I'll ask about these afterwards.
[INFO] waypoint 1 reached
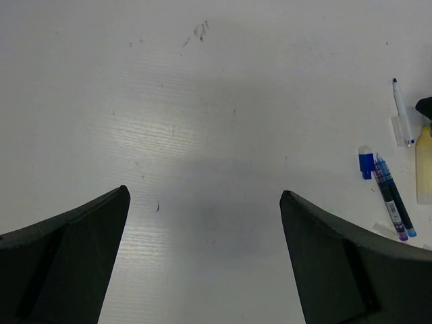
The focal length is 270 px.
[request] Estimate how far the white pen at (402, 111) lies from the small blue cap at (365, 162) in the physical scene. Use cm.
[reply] 8.8 cm
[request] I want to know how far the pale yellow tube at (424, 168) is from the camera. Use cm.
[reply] 35.2 cm
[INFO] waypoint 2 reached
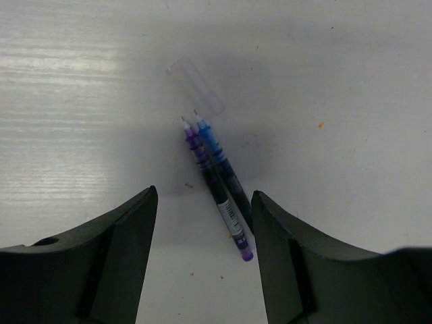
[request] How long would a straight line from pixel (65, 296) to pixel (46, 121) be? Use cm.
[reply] 12.4 cm
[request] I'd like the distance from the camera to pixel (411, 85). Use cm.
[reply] 20.4 cm
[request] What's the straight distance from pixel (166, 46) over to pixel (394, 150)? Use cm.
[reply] 20.0 cm
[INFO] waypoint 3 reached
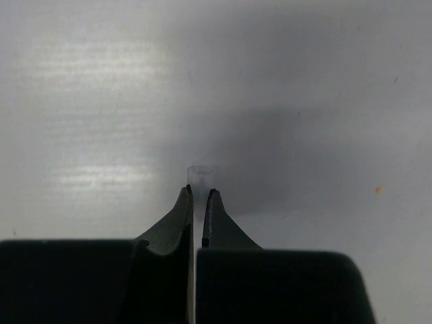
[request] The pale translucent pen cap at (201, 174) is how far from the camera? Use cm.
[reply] 15.1 cm
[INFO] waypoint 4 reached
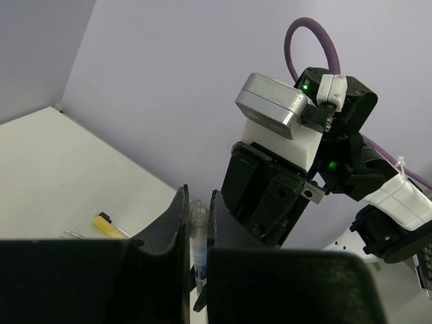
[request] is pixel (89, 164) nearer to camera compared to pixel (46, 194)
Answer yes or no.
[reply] no
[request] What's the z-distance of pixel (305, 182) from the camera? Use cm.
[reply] 19.2 cm
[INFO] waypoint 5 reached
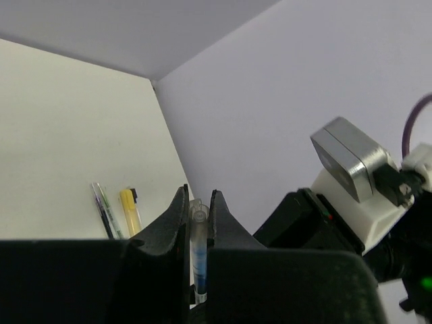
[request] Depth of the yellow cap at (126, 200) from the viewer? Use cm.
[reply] 54.5 cm
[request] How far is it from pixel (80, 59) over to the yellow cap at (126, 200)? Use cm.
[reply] 33.9 cm
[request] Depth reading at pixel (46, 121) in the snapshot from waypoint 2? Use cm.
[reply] 15.3 cm
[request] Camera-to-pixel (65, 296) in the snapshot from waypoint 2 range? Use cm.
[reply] 6.2 cm
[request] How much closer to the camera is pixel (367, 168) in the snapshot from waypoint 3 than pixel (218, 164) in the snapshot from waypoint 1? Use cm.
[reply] 16.1 cm
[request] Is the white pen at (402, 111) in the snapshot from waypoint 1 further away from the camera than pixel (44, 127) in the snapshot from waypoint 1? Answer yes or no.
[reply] yes
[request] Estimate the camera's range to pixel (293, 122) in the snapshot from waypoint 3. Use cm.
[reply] 14.5 cm
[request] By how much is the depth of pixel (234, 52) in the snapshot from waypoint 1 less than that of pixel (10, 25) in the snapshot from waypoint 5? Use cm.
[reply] 12.5 cm
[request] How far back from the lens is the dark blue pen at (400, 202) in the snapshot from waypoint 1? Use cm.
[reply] 34.5 cm
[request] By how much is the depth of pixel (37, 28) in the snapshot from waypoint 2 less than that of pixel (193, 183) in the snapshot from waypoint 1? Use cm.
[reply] 17.7 cm
